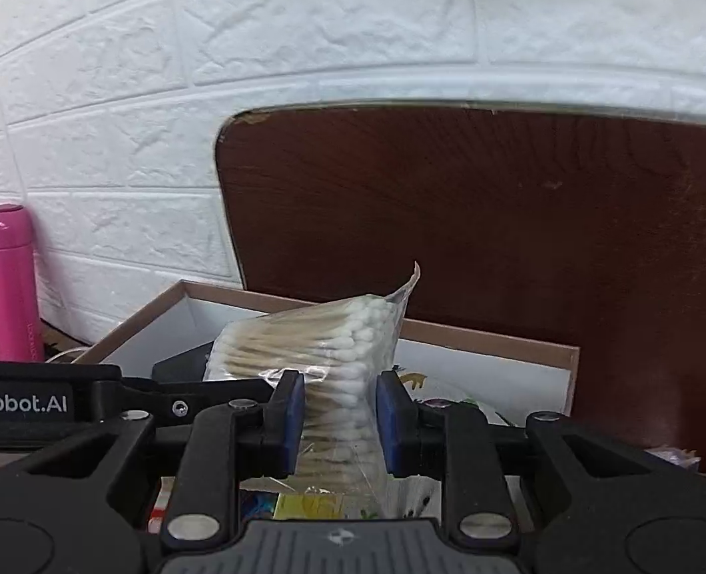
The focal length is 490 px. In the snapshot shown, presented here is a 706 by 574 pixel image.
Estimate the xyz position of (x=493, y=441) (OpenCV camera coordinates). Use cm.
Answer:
(2.5, 2.8, 8.4)

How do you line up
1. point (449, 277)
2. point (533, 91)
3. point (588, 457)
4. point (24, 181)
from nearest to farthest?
point (588, 457) → point (533, 91) → point (449, 277) → point (24, 181)

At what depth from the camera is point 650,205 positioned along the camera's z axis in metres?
0.20

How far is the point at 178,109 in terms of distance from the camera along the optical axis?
0.32 meters

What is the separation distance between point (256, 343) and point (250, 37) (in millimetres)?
205

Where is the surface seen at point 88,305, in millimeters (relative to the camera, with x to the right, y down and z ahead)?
(-300, 23, 510)

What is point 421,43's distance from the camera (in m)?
0.23

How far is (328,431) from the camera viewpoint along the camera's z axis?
133 millimetres

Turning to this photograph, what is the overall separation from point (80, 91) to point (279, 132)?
212mm

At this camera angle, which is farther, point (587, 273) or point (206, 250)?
point (206, 250)

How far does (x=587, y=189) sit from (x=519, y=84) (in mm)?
63

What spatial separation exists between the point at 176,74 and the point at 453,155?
0.653 feet

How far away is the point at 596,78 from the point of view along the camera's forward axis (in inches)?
8.18

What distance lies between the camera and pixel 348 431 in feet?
0.44

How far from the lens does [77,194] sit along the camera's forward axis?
1.373 ft

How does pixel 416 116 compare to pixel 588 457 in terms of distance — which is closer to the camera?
pixel 588 457

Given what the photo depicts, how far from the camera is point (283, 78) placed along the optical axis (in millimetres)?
277

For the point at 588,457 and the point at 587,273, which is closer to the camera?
the point at 588,457

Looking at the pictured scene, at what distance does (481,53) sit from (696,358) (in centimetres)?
20.3

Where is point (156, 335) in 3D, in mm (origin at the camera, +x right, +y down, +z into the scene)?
(-148, 37, 356)

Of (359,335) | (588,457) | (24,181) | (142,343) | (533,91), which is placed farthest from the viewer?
(24,181)

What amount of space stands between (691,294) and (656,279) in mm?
22

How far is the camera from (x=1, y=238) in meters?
0.44
